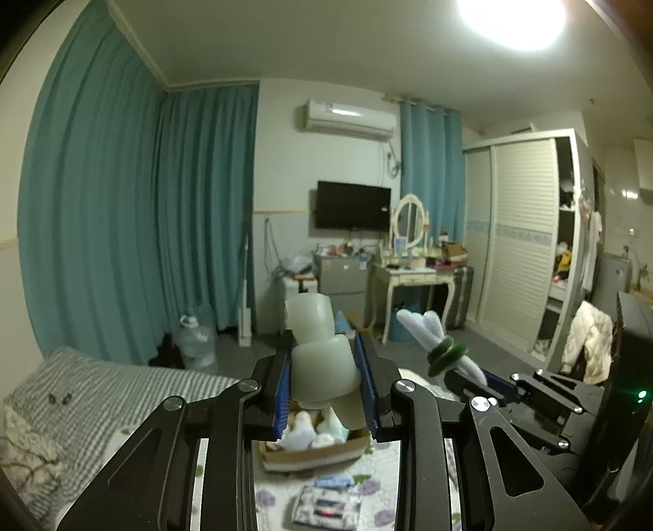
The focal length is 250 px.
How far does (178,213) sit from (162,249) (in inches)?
13.64

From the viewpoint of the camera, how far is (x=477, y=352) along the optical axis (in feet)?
6.251

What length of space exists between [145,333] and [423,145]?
3.032 metres

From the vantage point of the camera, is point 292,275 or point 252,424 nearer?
point 252,424

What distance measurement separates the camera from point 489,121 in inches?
84.44

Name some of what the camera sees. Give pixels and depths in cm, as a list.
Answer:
- cardboard box (314,448): 37.3 cm
- pale white soft toy (320,360): 8.7 cm

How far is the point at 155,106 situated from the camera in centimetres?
144.5

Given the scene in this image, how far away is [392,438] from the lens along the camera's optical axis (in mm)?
62

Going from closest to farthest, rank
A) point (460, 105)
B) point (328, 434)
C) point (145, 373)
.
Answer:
point (328, 434) → point (145, 373) → point (460, 105)

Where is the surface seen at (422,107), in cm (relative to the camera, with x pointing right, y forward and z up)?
(103.5, 208.4, 175.3)

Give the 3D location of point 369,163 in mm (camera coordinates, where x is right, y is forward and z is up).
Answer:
(430, 2191, 1046)

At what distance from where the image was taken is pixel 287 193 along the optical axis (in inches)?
82.54

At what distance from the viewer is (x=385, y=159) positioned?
222.2 cm

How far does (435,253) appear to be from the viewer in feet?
7.633

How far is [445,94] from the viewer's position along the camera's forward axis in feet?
5.989

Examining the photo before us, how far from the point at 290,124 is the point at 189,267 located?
1566 mm

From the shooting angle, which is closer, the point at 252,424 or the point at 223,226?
the point at 252,424

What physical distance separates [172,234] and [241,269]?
720mm
